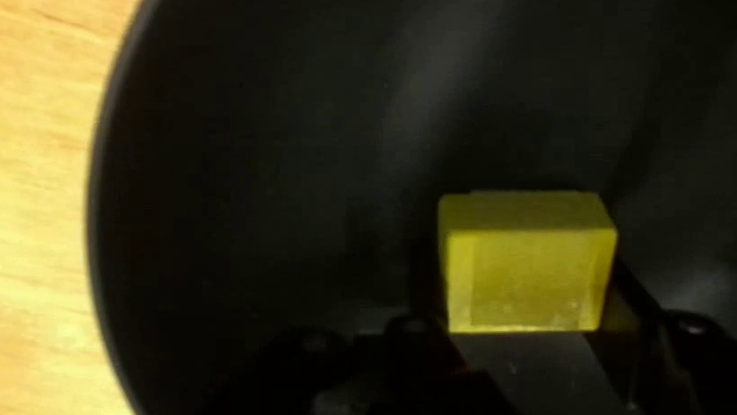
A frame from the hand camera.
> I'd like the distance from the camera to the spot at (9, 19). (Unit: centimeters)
15.4 centimetres
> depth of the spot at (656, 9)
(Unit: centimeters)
13.8 centimetres
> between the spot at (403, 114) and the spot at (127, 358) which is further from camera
The spot at (403, 114)
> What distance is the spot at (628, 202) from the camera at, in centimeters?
16.0 centimetres
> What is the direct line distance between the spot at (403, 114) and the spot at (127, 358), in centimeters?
7.7 centimetres
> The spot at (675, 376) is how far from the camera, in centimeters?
10.6 centimetres
